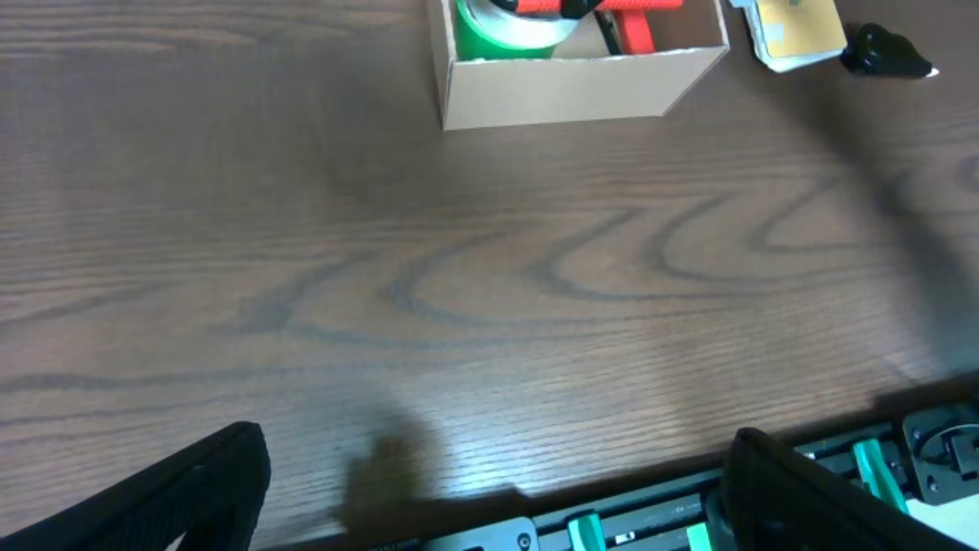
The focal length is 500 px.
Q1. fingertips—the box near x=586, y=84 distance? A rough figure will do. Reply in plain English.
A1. Roughly 31 cm.

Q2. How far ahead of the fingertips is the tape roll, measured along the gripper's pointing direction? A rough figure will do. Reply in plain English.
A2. Something like 31 cm.

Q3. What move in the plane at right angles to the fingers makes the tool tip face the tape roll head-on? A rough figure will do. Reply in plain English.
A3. 0 cm to the right and 7 cm up, roughly.

